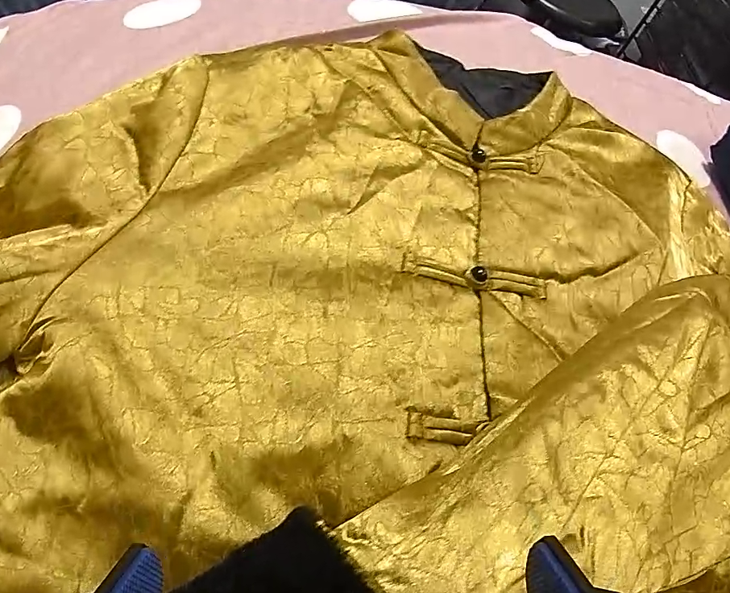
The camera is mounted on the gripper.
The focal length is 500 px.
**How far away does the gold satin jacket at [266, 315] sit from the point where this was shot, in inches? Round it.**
about 9 in

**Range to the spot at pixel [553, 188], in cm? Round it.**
about 31 cm

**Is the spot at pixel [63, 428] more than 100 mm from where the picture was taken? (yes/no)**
yes

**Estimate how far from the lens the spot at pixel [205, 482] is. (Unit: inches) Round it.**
about 7 in

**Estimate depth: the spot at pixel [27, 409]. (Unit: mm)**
about 183 mm

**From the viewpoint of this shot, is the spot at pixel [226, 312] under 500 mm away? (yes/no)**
yes

